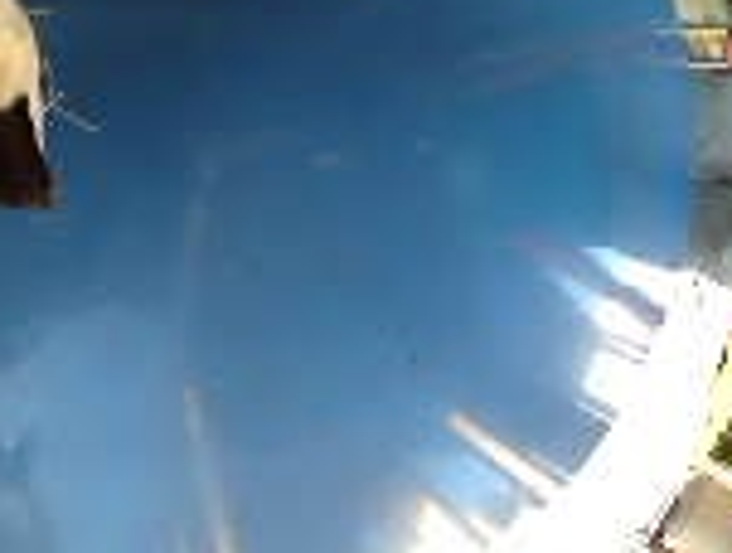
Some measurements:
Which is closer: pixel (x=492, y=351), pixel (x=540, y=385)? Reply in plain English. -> Pixel (x=492, y=351) is nearer.
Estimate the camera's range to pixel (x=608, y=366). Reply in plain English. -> Roughly 314 millimetres.
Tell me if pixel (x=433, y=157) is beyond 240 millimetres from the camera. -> nope
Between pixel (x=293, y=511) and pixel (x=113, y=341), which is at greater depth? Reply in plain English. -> It's pixel (x=293, y=511).
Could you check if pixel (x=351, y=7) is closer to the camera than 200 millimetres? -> yep
